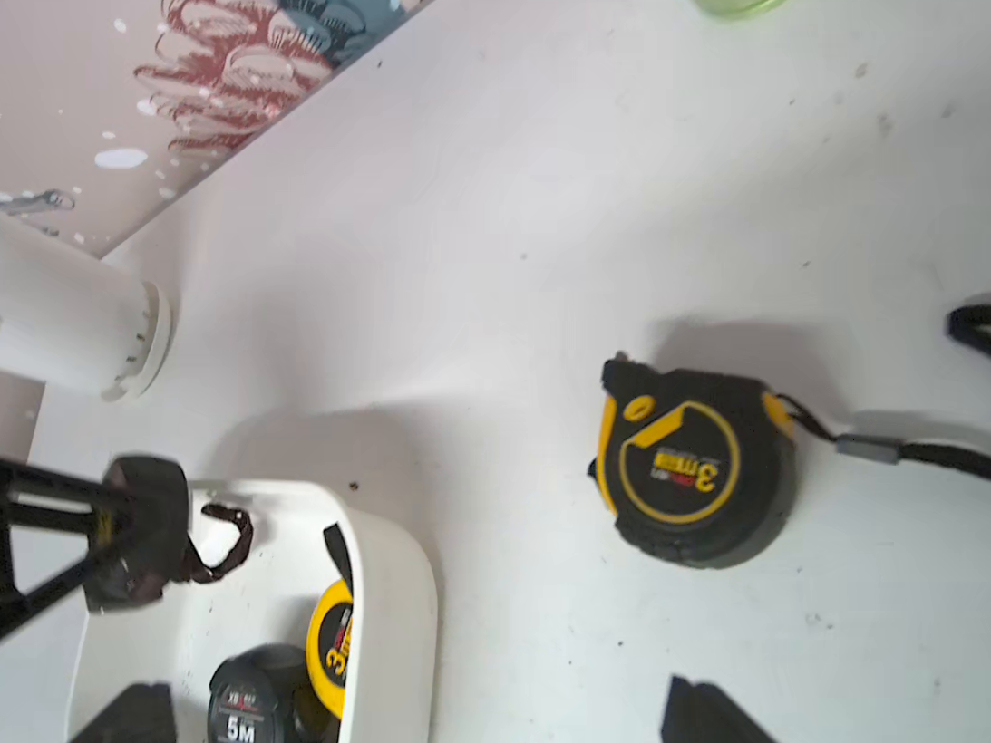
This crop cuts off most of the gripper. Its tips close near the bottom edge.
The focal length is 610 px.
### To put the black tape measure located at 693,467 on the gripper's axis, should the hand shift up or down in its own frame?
Down.

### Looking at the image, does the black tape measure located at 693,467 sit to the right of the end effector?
Yes.

